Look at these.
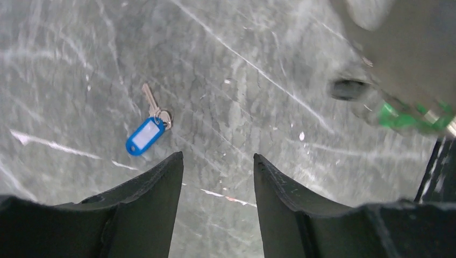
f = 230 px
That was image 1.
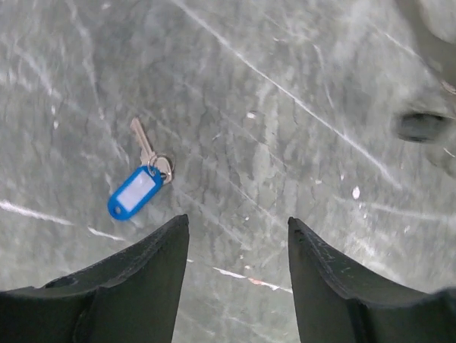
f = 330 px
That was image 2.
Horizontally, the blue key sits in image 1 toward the left.
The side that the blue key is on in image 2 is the left.
